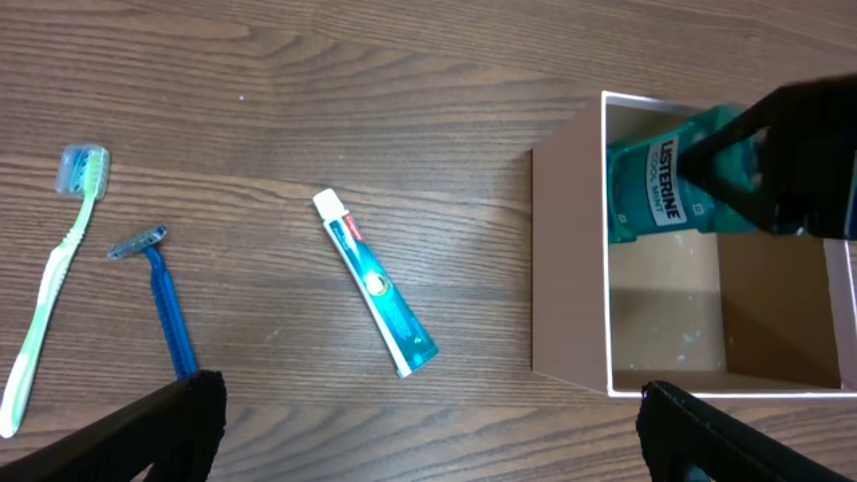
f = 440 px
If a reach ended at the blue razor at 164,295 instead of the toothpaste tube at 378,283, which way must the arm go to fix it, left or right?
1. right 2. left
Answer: 1. right
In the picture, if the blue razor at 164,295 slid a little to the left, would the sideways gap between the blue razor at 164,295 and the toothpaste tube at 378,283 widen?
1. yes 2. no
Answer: 1. yes
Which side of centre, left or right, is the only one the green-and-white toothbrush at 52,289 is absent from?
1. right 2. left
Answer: 1. right
